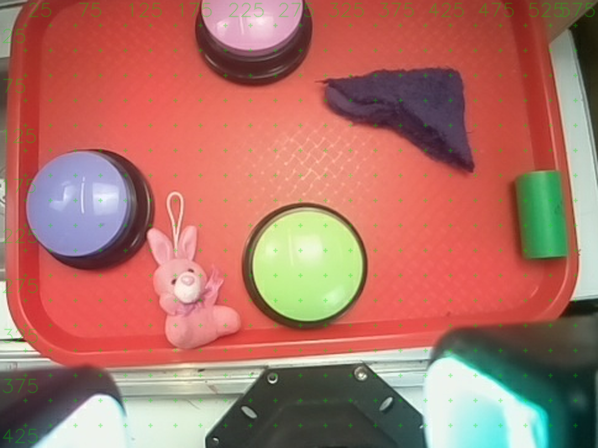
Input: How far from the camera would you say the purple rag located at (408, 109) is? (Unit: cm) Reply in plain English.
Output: The camera depth at the purple rag located at (408, 109) is 30.4 centimetres.
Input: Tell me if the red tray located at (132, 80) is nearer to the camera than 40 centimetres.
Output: Yes
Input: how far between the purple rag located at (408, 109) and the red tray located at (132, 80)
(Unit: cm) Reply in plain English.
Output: As the crow flies, the purple rag located at (408, 109) to the red tray located at (132, 80) is 21.1 centimetres.
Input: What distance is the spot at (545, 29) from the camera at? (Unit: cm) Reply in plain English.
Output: The spot at (545, 29) is at a depth of 31.1 centimetres.
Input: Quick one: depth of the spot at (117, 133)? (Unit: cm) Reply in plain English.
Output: Judging by eye, the spot at (117, 133) is 30.6 centimetres from the camera.
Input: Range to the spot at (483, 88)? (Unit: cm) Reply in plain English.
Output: The distance between the lens and the spot at (483, 88) is 32.1 centimetres.
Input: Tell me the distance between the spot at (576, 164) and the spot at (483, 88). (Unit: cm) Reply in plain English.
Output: The estimated distance from the spot at (483, 88) to the spot at (576, 164) is 9.7 centimetres.
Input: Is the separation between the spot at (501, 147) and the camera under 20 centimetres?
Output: No
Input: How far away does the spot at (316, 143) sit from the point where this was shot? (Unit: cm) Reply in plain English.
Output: The spot at (316, 143) lies at roughly 31.4 centimetres from the camera.
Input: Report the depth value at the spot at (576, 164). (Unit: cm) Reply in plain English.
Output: In camera coordinates, the spot at (576, 164) has a depth of 32.3 centimetres.
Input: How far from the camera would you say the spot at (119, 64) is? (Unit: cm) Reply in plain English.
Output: The camera depth at the spot at (119, 64) is 31.4 centimetres.
